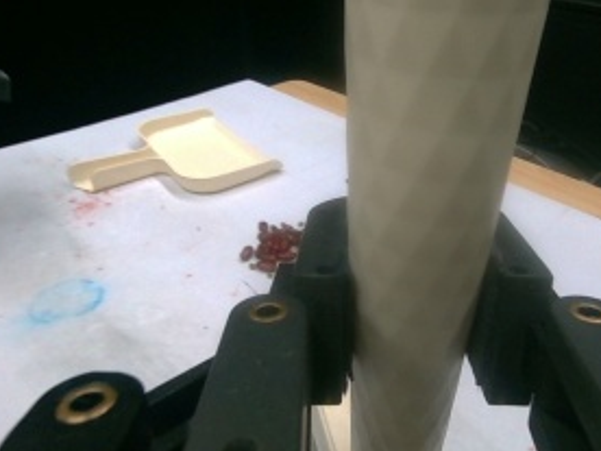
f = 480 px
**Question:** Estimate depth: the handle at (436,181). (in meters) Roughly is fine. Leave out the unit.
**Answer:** 0.06

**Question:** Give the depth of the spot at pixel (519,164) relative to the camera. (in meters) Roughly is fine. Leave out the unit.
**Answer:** 0.54

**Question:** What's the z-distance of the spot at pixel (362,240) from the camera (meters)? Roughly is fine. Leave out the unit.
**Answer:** 0.08

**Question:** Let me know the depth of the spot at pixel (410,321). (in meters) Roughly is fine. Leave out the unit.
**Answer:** 0.08

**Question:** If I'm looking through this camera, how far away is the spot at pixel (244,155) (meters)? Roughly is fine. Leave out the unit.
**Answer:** 0.55

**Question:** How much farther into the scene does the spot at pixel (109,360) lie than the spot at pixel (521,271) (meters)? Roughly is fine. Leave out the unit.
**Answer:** 0.25

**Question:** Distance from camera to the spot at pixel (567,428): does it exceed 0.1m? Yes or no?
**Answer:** No

